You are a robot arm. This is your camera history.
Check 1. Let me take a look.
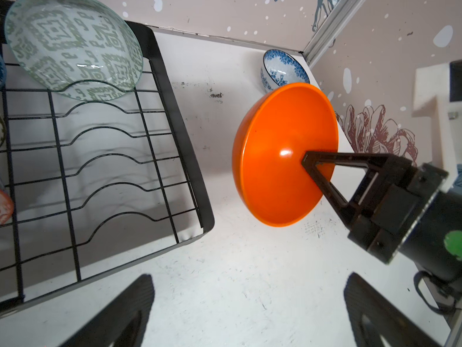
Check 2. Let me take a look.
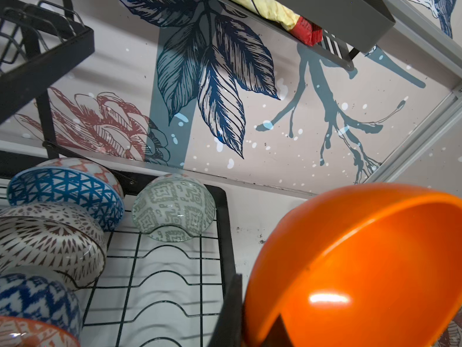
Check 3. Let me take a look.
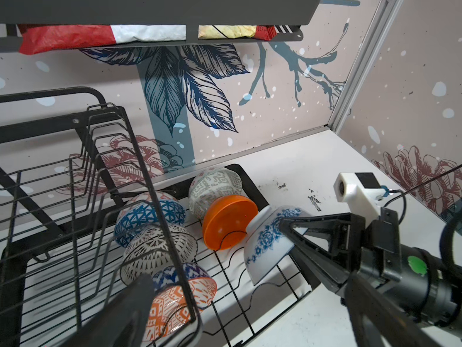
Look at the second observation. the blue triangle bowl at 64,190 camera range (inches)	10
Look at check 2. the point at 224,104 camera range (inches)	17
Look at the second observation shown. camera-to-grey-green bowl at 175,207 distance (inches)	14
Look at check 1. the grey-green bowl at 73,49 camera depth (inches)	11
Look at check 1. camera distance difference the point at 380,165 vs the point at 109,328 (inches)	3
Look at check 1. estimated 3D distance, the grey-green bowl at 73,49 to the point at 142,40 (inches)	3
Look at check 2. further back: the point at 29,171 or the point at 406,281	point at 29,171
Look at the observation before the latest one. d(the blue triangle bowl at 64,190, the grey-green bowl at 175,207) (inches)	6
